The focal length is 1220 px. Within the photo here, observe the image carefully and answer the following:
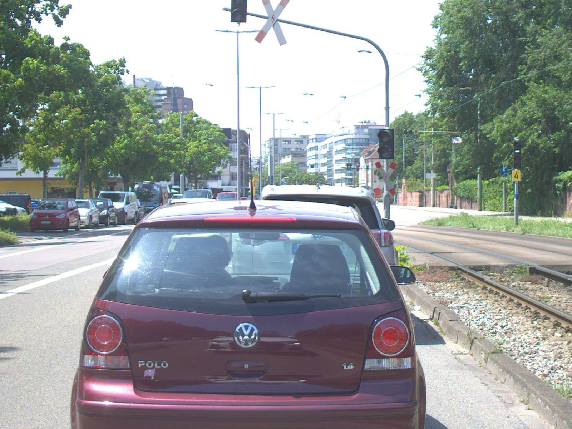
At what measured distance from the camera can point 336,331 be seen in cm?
523

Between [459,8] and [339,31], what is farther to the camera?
[459,8]

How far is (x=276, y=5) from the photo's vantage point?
2981 cm

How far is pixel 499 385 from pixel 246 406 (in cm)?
548

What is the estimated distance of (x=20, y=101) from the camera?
51.8 m

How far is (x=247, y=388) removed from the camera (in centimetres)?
516

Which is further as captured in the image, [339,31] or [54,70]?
[54,70]

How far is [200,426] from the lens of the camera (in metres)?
5.16

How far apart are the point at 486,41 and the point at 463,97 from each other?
4917mm

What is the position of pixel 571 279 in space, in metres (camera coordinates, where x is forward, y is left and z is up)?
(21.54, -5.04, -1.13)

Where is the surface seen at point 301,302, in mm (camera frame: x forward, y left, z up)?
(6042, -79, -430)

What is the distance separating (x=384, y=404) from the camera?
520 cm

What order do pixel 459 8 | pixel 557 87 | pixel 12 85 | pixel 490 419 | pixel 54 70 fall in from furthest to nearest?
pixel 459 8
pixel 557 87
pixel 12 85
pixel 54 70
pixel 490 419

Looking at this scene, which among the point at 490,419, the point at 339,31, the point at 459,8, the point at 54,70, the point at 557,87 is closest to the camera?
the point at 490,419

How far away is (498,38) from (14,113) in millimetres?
30944

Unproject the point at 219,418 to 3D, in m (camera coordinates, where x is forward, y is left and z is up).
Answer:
(5.13, 0.28, -0.85)

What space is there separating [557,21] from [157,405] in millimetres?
68389

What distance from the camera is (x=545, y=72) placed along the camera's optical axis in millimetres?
69325

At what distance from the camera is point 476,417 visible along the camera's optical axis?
28.4ft

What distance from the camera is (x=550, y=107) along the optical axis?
222ft

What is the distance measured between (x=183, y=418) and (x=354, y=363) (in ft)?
2.50

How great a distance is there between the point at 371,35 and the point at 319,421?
2540 cm

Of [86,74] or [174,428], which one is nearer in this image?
[174,428]
